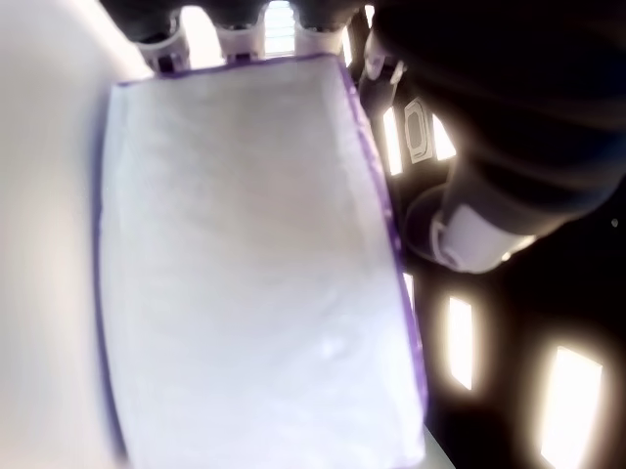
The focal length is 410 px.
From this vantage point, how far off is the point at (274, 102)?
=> roughly 0.103 metres
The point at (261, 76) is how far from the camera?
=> roughly 0.104 metres
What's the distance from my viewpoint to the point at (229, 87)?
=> roughly 0.102 metres
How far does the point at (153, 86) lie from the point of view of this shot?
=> roughly 0.100 metres
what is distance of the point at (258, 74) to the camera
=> roughly 0.104 metres
